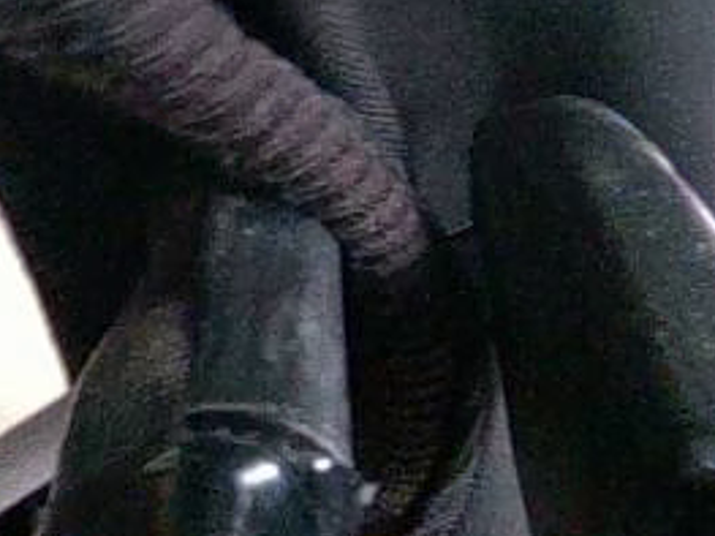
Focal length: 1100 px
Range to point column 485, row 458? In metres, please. 0.095
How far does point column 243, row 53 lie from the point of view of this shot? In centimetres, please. 7.1
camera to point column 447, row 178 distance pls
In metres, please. 0.103
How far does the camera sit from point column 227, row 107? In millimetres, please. 69
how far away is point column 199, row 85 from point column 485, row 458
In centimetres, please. 4.4
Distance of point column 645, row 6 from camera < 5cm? no
